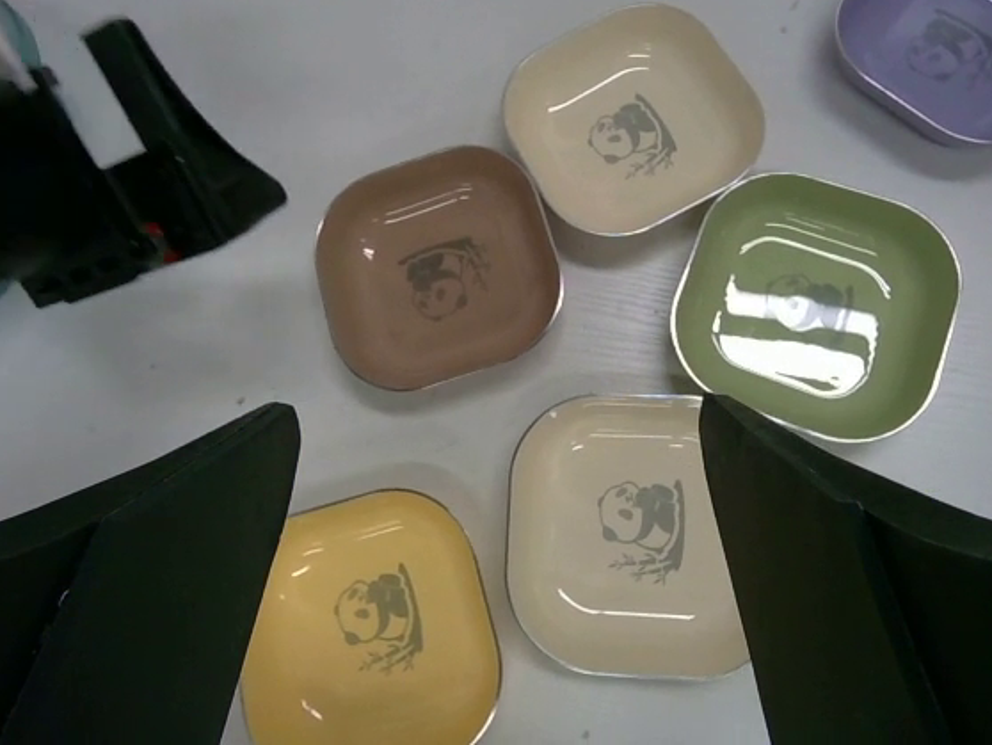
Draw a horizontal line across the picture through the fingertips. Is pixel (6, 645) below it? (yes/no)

yes

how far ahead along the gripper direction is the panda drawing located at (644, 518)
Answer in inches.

approx. 3.6 inches

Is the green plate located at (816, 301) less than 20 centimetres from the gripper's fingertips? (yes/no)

no

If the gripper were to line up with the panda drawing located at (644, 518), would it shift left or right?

right

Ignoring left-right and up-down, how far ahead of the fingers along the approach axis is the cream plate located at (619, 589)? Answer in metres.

approx. 0.056 metres

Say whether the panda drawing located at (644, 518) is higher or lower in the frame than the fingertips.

lower

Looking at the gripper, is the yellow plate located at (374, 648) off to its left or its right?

left

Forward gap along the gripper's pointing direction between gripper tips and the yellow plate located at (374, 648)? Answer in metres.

approx. 0.033 metres

